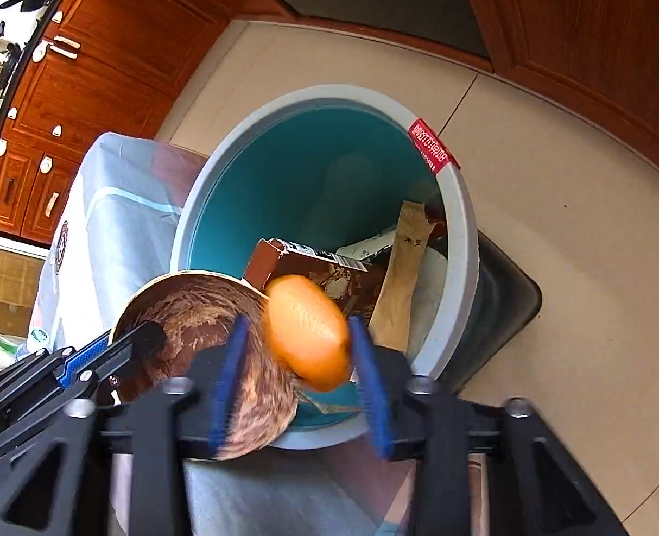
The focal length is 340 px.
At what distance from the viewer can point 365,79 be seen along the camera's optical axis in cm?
72.1

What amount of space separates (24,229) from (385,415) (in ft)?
5.18

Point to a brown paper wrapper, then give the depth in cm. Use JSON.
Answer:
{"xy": [404, 271], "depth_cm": 29.1}

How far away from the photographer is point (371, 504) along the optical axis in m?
0.22

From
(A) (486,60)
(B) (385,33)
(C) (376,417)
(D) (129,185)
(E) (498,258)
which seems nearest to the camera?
(C) (376,417)

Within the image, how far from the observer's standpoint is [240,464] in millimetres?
176

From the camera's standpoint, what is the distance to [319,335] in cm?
12.7

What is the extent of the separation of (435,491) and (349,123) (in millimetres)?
216

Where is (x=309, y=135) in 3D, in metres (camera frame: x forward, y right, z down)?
(0.240, -0.014, -0.101)

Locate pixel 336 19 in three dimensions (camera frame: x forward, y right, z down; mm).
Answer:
(645, 31, -597)

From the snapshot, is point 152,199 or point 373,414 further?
point 152,199

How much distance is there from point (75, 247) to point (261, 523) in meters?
0.36

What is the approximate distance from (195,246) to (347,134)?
15.5 cm

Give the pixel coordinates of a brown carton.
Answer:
(304, 271)

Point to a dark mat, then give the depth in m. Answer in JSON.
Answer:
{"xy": [510, 303], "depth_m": 0.401}

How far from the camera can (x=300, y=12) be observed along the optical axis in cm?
70.6

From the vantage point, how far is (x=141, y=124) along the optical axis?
1084 mm

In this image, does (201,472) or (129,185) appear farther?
(129,185)

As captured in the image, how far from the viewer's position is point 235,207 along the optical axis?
0.28 metres

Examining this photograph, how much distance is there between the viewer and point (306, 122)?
8.89 inches
